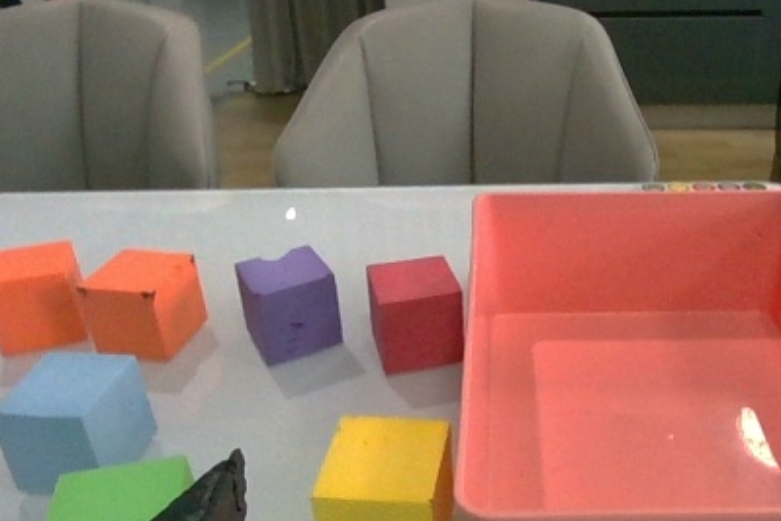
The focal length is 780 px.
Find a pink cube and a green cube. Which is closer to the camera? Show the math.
Pink cube: at (413, 294), depth ≈ 54.7 cm
Green cube: at (100, 506), depth ≈ 36.7 cm
Compare the depths: 36.7 < 54.7
Answer: green cube
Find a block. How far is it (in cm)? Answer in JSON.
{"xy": [382, 496], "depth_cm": 37.5}
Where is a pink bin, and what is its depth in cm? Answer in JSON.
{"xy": [699, 384], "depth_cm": 55.1}
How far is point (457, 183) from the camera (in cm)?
107.6
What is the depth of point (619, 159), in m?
0.964
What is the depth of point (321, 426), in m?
0.525
